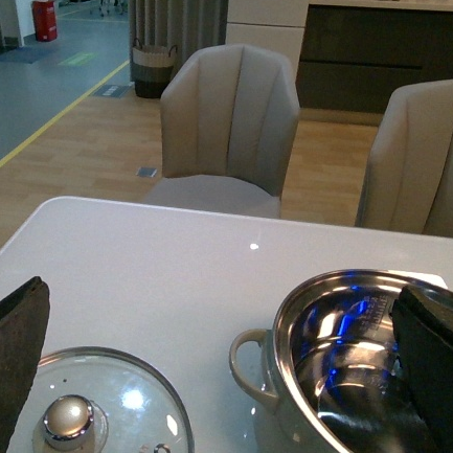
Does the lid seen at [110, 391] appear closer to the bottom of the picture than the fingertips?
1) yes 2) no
1
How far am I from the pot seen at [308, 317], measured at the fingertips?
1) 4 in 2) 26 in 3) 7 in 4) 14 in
4
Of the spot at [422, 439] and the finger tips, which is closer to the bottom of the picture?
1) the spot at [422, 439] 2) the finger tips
1
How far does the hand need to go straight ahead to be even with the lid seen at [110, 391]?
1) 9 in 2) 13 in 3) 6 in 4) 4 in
1
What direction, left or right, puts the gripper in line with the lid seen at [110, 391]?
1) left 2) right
1
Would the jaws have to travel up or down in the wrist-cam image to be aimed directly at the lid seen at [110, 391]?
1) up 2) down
2
